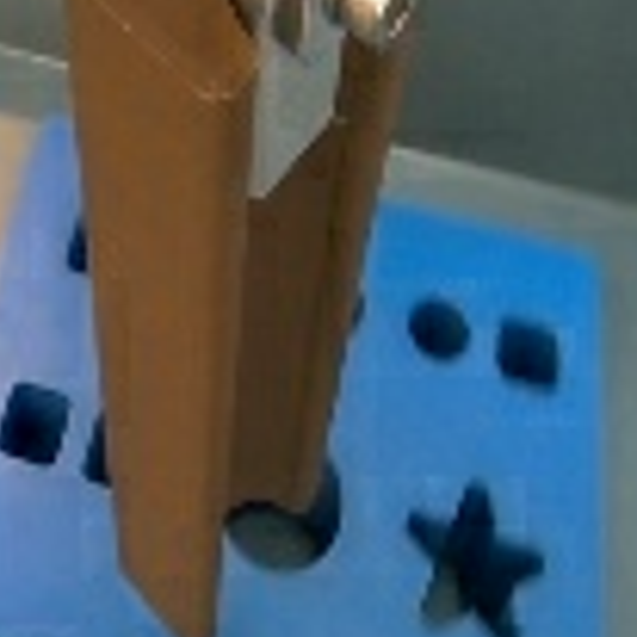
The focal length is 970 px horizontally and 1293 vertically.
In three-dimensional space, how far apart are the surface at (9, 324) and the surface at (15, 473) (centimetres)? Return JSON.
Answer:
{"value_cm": 4.8}
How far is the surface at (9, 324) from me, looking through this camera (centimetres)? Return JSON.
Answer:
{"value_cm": 35.0}
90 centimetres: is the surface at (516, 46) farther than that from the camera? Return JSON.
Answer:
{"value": false}
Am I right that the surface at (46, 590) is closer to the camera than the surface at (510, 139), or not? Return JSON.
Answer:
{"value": true}
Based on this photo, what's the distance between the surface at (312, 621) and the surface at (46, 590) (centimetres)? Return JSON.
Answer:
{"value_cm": 8.7}
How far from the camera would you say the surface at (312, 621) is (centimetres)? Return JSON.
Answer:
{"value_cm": 31.7}
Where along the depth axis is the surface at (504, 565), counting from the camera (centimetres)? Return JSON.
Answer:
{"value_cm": 34.6}
